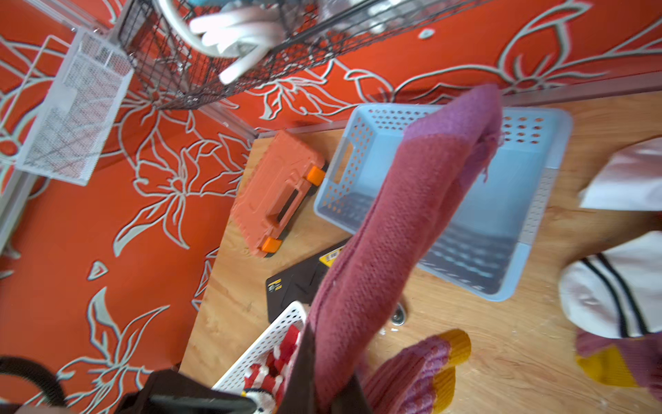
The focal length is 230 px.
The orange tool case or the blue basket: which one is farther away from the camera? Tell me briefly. The orange tool case, I'd say.
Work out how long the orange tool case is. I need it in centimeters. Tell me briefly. Roughly 26.7 centimeters.
